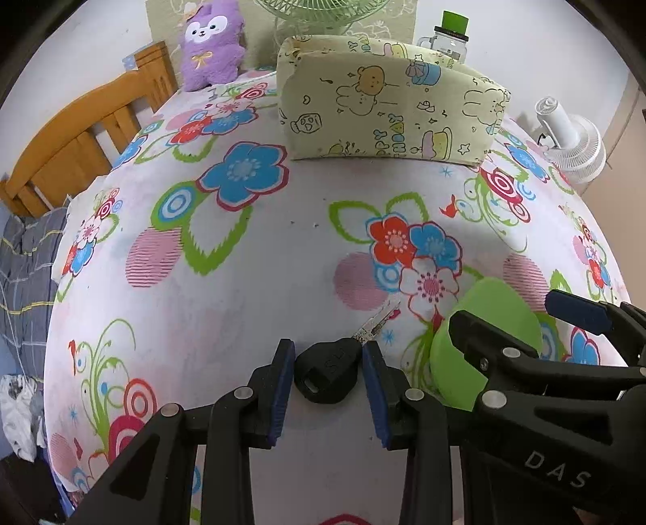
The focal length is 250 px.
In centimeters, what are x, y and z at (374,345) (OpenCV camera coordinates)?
(2.3, 3.0, 11.2)

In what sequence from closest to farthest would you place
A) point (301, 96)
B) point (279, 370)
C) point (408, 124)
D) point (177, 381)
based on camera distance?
1. point (279, 370)
2. point (177, 381)
3. point (301, 96)
4. point (408, 124)

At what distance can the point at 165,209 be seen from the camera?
176 mm

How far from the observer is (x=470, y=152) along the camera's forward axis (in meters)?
0.186

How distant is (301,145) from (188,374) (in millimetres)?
185

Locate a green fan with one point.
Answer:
(318, 12)

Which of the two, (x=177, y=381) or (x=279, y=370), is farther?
(x=177, y=381)

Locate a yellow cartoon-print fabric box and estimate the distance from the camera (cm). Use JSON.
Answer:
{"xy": [391, 117], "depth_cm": 15.8}

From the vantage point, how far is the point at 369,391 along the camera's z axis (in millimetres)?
96

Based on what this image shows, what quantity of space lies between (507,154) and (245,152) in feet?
1.079

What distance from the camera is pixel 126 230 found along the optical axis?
0.548 ft

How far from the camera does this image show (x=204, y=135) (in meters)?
0.231

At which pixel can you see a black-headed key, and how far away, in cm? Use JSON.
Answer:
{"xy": [328, 373], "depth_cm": 11.2}

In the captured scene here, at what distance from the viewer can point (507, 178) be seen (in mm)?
207

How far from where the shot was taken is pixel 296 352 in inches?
5.03

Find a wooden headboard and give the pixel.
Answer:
(81,133)

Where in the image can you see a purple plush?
(212, 42)

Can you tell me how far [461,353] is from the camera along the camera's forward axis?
12.1 centimetres

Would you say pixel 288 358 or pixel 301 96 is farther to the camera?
pixel 301 96

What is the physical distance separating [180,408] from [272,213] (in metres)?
0.140

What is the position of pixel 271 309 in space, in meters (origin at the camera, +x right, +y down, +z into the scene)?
(-0.031, 0.016, 0.138)

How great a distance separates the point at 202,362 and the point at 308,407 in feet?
0.211
